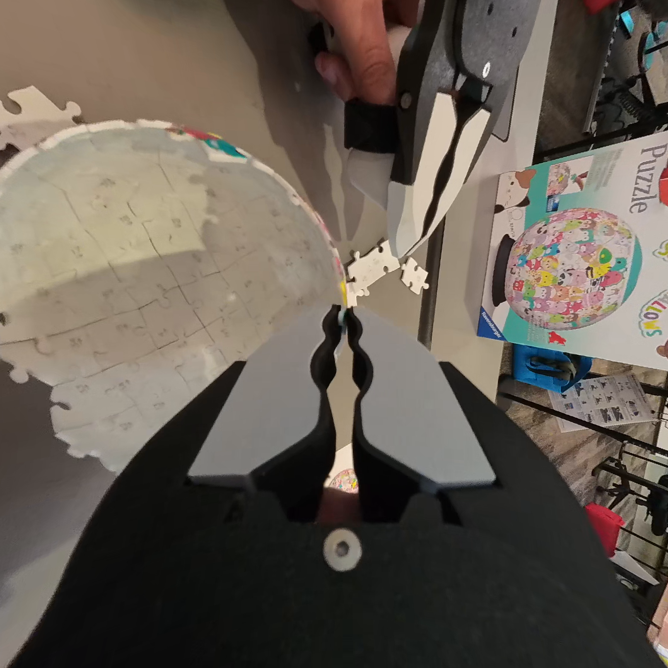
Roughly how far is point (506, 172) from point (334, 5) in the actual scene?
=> Approximately 30.1 centimetres
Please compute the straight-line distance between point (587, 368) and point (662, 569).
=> Approximately 357.6 centimetres
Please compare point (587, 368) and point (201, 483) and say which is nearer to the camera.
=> Point (201, 483)
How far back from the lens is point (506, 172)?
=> Approximately 36.3 centimetres
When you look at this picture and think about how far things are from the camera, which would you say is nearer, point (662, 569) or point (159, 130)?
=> Point (159, 130)
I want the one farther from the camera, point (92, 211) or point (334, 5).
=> Point (334, 5)
